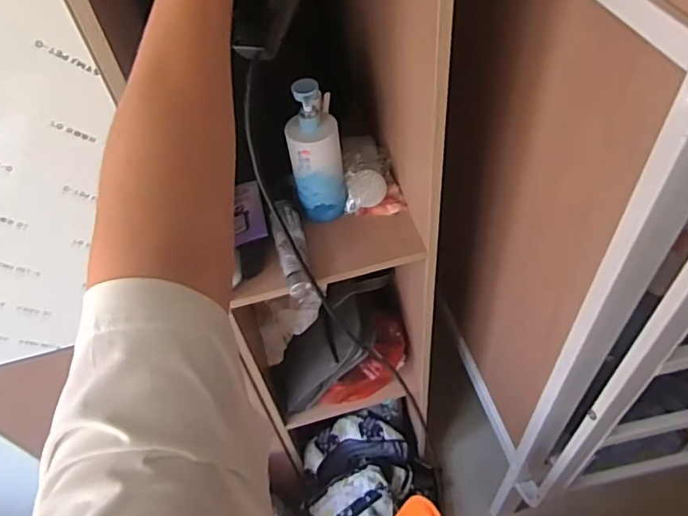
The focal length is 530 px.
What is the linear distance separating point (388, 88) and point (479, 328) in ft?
2.269

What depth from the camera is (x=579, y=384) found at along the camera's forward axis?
2.724ft

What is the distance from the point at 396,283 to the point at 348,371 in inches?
9.00

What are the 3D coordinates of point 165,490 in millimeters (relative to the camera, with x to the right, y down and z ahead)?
(-74, 96, 217)

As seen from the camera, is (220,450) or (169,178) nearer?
(220,450)

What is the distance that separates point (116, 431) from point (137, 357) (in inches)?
1.26

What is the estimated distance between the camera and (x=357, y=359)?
1066 mm

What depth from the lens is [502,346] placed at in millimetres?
1172

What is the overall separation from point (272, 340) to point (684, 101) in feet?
2.865

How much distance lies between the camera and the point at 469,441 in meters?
1.694

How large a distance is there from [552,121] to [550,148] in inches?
1.54

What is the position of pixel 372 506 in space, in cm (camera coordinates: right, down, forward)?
(7.5, 64.8, 137.2)

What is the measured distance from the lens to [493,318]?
118.0 centimetres

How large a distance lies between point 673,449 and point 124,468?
4.523 feet

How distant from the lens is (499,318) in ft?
3.727

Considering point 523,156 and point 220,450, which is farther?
point 523,156

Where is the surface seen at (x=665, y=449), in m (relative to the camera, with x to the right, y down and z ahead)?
(0.745, 0.444, 1.213)

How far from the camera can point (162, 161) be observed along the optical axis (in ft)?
0.897

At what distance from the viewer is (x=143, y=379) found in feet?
0.763

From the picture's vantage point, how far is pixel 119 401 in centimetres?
22.6

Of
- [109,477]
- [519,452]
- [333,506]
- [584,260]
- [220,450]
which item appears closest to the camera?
[109,477]

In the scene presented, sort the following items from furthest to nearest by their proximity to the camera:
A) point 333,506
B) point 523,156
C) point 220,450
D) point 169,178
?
point 333,506 → point 523,156 → point 169,178 → point 220,450

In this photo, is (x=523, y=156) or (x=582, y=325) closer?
(x=582, y=325)
